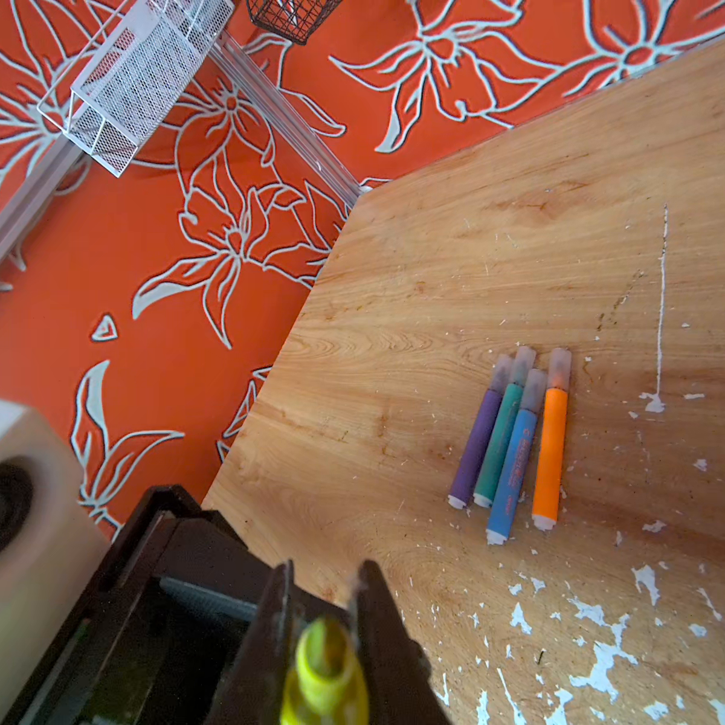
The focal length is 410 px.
With the picture turned half a revolution, where would the orange pen at 550,452 lie relative to the gripper, left or right?
left
Which side of the blue pen at 513,467 would you tap to send it toward the middle of the picture, right or left?
right
